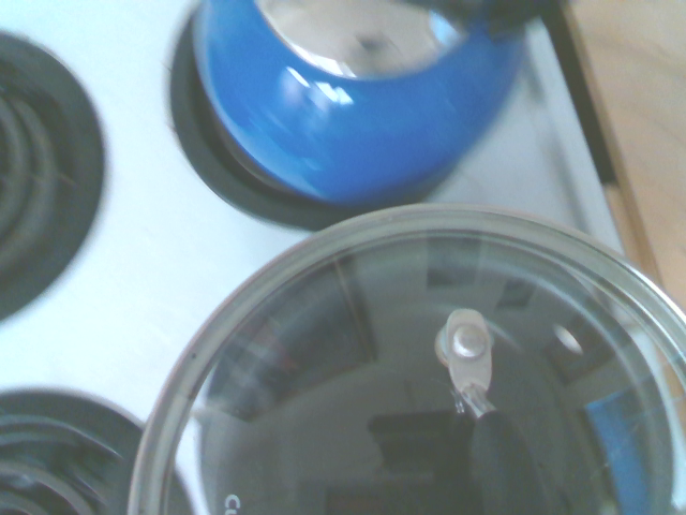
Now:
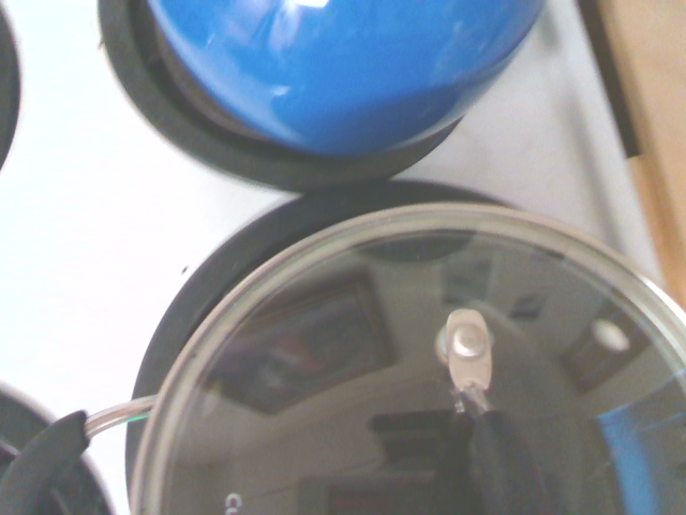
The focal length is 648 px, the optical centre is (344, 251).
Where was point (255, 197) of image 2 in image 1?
[296, 240]
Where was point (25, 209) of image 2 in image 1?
[116, 259]
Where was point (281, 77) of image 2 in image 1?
[313, 155]
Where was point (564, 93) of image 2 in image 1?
[548, 139]
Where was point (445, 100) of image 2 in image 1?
[440, 162]
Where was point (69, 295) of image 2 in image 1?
[153, 325]
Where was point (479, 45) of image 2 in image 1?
[462, 121]
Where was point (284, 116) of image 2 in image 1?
[316, 181]
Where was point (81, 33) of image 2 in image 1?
[153, 116]
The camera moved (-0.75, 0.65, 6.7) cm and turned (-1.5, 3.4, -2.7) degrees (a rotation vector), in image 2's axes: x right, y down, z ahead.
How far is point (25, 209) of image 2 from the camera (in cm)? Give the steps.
In image 1: (116, 259)
Lens distortion: small
Corrected for the turn = (116, 259) rotated by (1.5, -3.4, 2.7) degrees = (72, 230)
Shift in x = 72 - 25 = 47 px
Pixels from centre = 72 - 344 = -272 px
Depth = (focal length * move right - pixels from centre * move ahead) / shift = (648 * (-0.75) - (-272) * 6.7) / 47 = (-486 - (-1822.4)) / 47 = 1336.4 / 47 = 28.4 cm
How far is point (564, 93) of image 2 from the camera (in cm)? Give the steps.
In image 1: (548, 139)
Lens distortion: small
Corrected for the turn = (548, 139) rotated by (1.5, -3.4, 2.7) degrees = (513, 132)
Shift in x = 513 - 564 = -51 px
Pixels from centre = 513 - 344 = 169 px
Depth = (focal length * move right - pixels from centre * move ahead) / shift = (648 * (-0.75) - 169 * 6.7) / (-51) = (-486 - 1132.3) / (-51) = -1618.3 / (-51) = 31.7 cm
